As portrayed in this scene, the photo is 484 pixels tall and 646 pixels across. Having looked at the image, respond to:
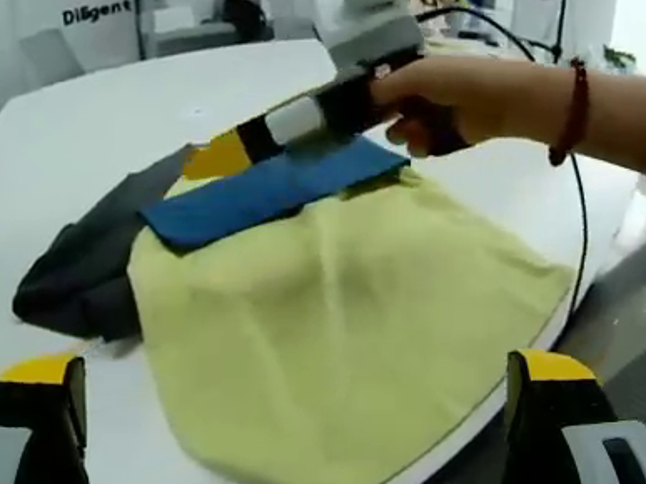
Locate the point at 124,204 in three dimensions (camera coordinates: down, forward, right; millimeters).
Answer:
(-35, 323, -204)

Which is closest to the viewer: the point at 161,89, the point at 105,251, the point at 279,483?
the point at 279,483

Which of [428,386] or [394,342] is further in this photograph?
[394,342]

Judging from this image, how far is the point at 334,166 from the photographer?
41.5 cm

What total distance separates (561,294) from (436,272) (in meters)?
0.133

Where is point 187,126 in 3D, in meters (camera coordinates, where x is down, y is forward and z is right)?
(-0.180, 0.506, -0.212)

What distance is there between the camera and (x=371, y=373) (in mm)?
224

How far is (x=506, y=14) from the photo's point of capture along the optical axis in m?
3.763

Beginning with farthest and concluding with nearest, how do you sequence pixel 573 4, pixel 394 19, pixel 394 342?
pixel 573 4 → pixel 394 342 → pixel 394 19

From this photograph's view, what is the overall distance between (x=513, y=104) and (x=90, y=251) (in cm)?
34.0

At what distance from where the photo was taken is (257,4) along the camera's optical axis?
6.349 feet

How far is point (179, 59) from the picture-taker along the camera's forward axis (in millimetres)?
898

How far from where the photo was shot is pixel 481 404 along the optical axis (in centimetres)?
20.7

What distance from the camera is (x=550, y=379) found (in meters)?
0.082

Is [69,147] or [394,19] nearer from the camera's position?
[394,19]

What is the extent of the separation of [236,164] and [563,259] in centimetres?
34.0

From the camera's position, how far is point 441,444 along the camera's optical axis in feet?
0.612

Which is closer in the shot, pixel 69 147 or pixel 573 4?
pixel 69 147

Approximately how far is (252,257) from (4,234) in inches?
12.03

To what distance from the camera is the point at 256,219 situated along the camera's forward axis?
1.097ft

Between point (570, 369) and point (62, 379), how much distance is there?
0.493ft

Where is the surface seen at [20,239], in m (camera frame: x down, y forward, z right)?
(0.009, 0.284, -0.329)

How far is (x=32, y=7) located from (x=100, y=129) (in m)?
2.236
